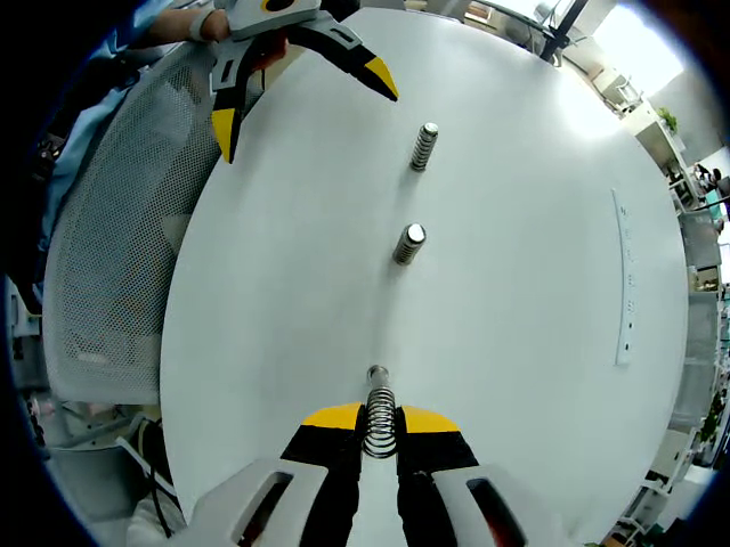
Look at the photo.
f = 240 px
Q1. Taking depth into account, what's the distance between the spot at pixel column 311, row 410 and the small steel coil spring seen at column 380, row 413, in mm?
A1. 111

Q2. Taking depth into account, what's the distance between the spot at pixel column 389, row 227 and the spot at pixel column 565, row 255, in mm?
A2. 208

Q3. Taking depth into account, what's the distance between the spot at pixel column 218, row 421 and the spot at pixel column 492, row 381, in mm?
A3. 272

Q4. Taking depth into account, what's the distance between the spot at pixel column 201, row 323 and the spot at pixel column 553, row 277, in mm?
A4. 366

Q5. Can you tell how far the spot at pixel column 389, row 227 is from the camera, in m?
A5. 0.208

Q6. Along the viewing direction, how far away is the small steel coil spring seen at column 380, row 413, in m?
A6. 0.105

